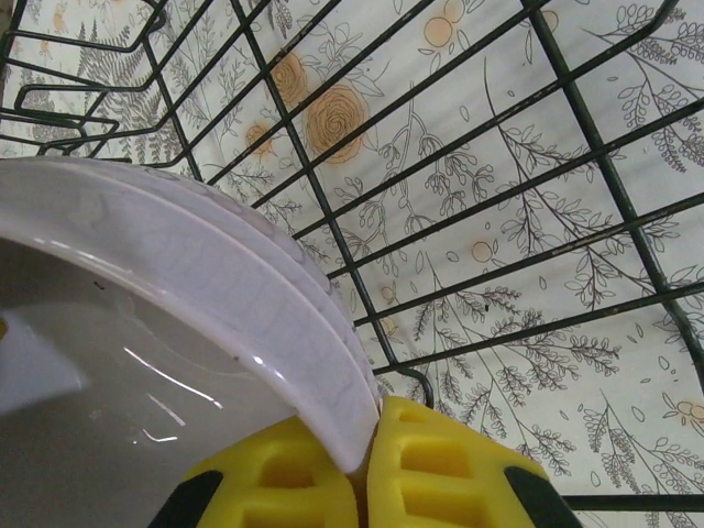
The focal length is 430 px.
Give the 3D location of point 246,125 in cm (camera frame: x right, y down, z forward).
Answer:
(-6.4, -8.2, 25.2)

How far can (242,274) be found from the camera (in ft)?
0.216

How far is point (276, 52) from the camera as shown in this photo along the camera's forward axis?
22.8cm

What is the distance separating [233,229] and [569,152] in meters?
0.138

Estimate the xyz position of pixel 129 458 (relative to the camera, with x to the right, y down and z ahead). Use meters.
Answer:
(-0.067, 0.057, 0.125)

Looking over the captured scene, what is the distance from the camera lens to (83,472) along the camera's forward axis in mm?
120

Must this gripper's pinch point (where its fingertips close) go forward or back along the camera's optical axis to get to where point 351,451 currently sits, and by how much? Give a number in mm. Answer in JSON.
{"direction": "back", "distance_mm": 27}

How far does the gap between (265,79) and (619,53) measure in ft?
0.555

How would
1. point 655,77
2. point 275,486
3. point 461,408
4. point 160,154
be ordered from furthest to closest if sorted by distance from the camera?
point 160,154 → point 461,408 → point 655,77 → point 275,486

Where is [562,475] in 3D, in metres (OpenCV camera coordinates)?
(0.092, 0.093, 0.188)

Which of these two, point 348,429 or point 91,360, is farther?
point 91,360

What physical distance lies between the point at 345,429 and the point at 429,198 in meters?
0.144

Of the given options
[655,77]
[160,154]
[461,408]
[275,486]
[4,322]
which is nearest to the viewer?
[275,486]

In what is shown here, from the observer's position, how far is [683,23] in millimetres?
133

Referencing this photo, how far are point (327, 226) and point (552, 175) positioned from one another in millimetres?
116

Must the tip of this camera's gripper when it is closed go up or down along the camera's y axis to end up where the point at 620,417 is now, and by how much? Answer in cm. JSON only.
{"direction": "down", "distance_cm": 2.7}

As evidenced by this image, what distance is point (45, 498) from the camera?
115 mm

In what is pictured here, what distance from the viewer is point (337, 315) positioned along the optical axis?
80mm

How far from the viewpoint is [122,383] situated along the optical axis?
0.405ft

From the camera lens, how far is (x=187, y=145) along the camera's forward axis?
28.7cm

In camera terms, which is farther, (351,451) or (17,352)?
(17,352)

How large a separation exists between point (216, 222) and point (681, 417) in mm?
179

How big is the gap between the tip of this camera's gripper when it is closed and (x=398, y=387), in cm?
14.1

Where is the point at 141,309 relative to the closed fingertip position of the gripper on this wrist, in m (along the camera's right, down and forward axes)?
(-0.060, -0.022, 0.022)

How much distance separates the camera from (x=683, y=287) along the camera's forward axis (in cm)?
14.6

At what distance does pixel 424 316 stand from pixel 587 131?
4.17 inches

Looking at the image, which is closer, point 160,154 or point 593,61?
point 593,61
